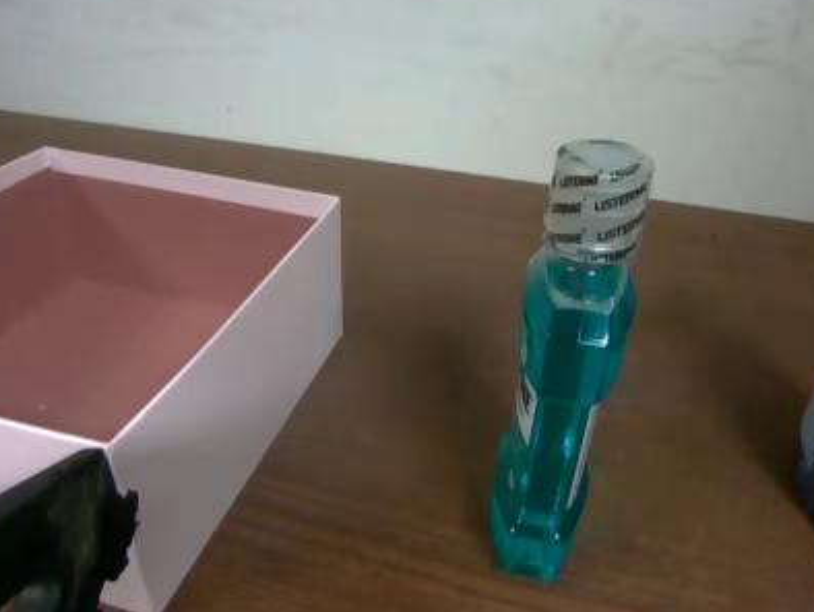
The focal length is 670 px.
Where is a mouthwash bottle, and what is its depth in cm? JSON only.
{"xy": [579, 304], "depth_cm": 21.2}
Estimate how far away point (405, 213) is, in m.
0.56
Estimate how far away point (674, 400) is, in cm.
37.7
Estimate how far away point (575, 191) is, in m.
0.20
